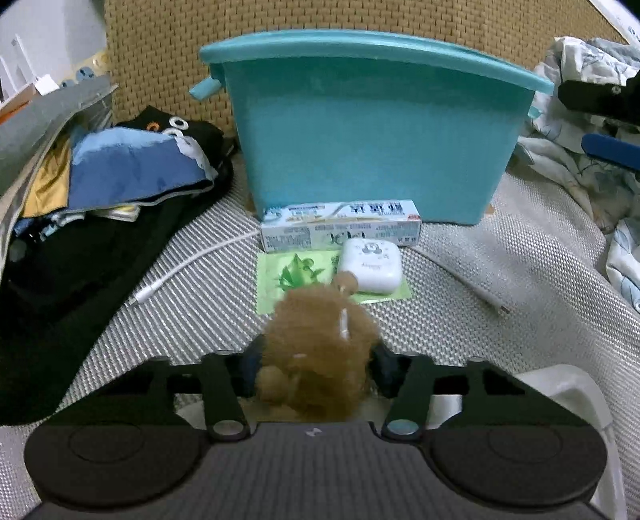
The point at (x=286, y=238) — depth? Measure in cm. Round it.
approx. 22cm
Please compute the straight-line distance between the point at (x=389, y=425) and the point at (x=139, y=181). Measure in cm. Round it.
approx. 28cm
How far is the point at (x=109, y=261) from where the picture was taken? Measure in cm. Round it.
approx. 20cm
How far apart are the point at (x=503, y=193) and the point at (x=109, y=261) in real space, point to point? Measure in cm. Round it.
approx. 41cm
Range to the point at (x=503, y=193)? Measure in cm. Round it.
approx. 30cm
